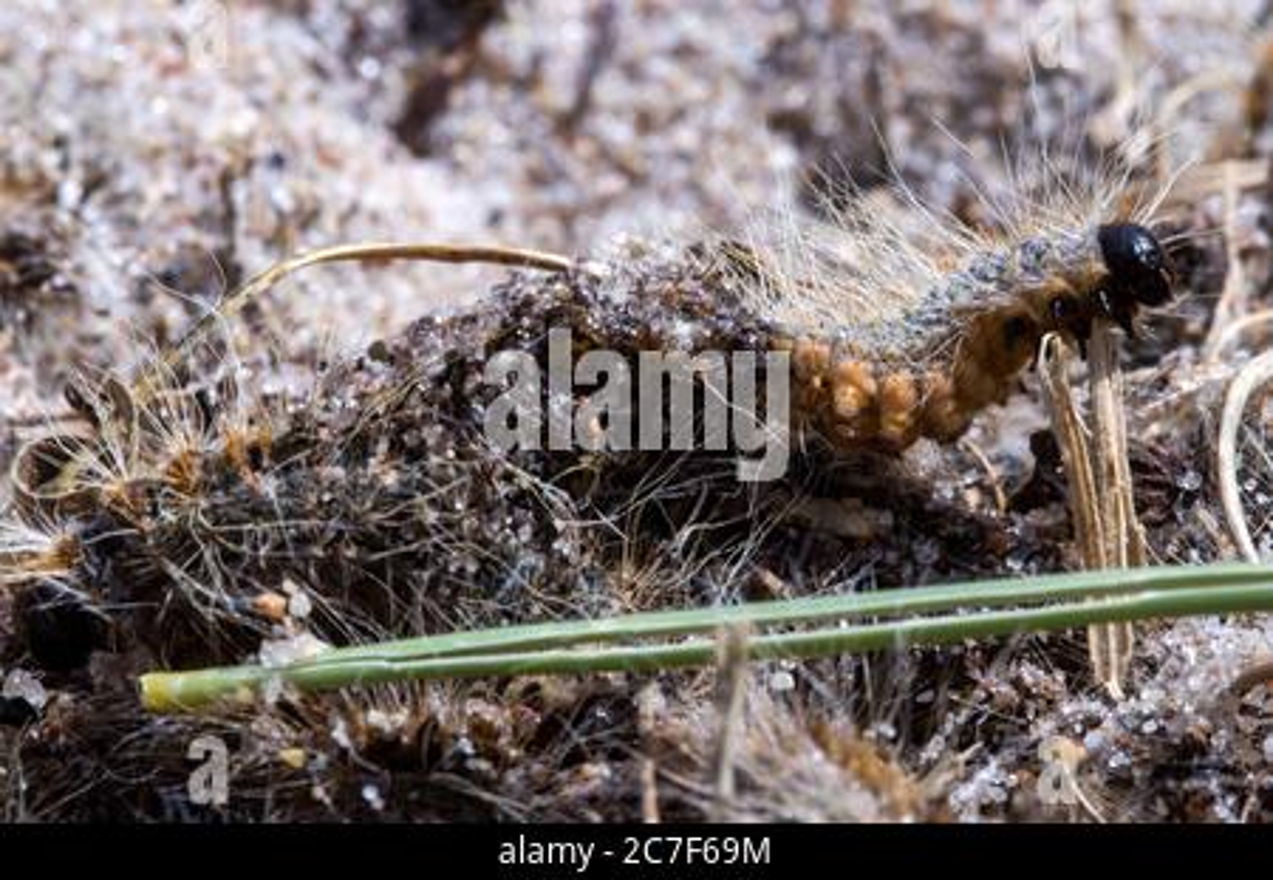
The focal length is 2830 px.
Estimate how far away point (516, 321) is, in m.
0.124
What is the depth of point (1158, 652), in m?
0.118
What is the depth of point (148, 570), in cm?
11.9
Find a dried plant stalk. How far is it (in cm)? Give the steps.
Location: (1099, 485)
Endpoints: (1096, 323), (1121, 694)
Apparent size = √((1121 − 1096)² + (694 − 323)²) = 372 px
Physical size ≈ 1.6 cm
Distance from the camera = focal length × physical size ÷ apparent size = 2830 × 1.6 ÷ 372 = 12.2 cm
